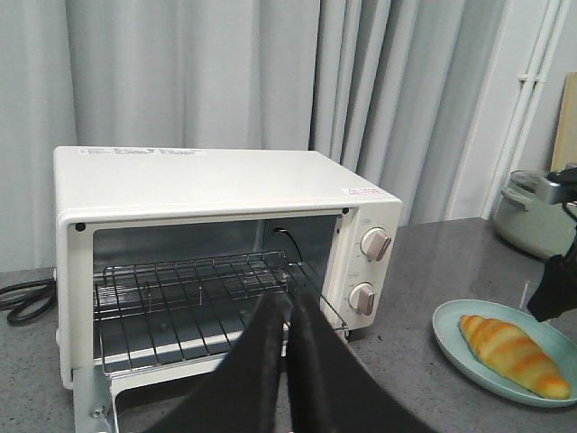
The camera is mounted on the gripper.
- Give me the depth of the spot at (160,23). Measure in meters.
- 0.605 meters or so.
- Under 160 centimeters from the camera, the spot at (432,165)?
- yep
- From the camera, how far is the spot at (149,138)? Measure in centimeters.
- It's 64.5 centimeters away.
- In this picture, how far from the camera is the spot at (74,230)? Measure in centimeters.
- About 36.6 centimeters.
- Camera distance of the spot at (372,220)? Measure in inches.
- Roughly 19.8 inches from the viewpoint.
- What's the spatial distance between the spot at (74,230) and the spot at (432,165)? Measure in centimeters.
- 81.7 centimeters
